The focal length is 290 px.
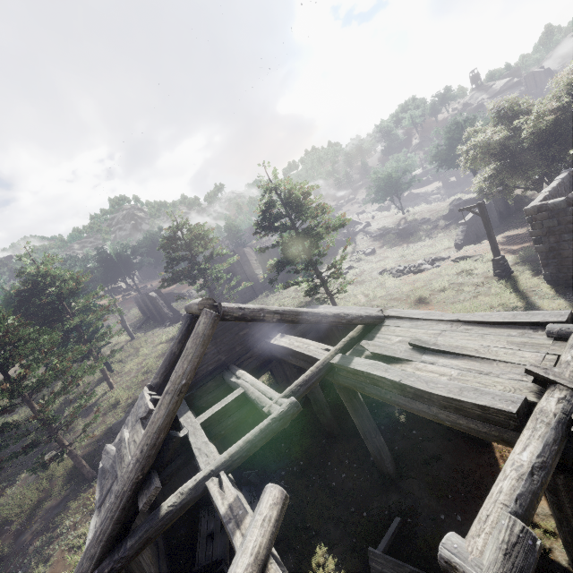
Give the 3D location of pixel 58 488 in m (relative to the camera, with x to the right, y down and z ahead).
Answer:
(-10.83, 9.60, 13.62)

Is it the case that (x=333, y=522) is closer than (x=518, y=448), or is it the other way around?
(x=518, y=448)

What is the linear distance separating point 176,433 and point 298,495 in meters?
5.90

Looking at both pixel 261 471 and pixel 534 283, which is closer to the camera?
pixel 261 471

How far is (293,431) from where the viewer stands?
12.2 metres

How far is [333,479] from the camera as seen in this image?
391 inches

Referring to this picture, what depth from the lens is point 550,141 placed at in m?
23.5

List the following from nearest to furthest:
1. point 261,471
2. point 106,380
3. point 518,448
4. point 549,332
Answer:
point 518,448 → point 549,332 → point 261,471 → point 106,380

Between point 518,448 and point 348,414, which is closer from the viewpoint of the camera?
point 518,448

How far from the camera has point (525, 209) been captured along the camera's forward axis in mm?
14133

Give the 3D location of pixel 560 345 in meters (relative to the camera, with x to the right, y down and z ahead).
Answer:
(4.87, 1.04, 5.09)

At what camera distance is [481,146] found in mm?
23203

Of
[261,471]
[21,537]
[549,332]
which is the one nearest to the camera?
[549,332]

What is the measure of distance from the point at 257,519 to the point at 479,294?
17729 millimetres

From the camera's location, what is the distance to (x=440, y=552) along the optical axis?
3.19 metres

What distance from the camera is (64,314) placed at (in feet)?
70.2

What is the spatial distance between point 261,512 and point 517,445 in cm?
370

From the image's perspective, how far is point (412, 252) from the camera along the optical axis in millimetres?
33344

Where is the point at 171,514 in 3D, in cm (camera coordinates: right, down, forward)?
(-225, 445, 560)

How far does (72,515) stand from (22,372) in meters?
6.39

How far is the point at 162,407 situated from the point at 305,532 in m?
5.99

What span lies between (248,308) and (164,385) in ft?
18.5

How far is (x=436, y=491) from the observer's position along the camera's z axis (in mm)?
8445
